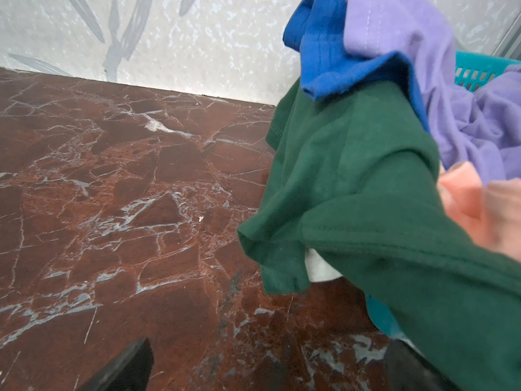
The green shirt seen at (x=357, y=184) sits eight centimetres from the gripper's fingertips.
